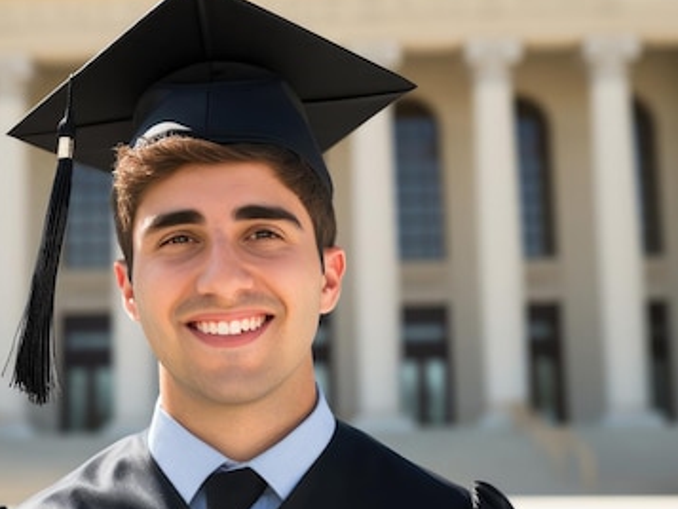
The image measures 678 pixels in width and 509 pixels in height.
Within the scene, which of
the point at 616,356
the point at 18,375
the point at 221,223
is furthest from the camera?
the point at 616,356

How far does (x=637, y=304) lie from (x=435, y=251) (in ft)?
21.3

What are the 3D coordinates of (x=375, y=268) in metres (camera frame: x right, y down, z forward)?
(0.89, 0.36, 28.69)

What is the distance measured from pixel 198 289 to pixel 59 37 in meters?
28.4

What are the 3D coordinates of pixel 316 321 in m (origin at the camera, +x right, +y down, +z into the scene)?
(-0.05, 0.14, 2.36)

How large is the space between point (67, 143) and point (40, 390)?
0.61 metres

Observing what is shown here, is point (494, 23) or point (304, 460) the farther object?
point (494, 23)

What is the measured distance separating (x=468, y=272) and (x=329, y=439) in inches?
1199

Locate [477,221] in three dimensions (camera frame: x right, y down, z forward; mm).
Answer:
(3822, -915, 32091)

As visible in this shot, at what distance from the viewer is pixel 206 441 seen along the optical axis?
2.34 meters

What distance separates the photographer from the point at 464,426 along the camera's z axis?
101 ft

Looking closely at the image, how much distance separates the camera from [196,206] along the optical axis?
2290 millimetres

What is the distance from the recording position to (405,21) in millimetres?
29405

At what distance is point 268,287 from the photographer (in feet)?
7.47

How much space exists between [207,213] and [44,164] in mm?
31065

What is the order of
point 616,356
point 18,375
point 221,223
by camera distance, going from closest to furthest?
point 221,223
point 18,375
point 616,356

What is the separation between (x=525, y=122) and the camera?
33.9m

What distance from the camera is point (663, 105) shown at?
108 ft

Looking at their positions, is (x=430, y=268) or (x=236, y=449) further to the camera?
(x=430, y=268)

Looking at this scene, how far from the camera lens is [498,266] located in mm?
28615

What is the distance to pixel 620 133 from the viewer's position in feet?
95.7

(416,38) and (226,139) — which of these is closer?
(226,139)

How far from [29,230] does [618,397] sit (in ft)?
52.7
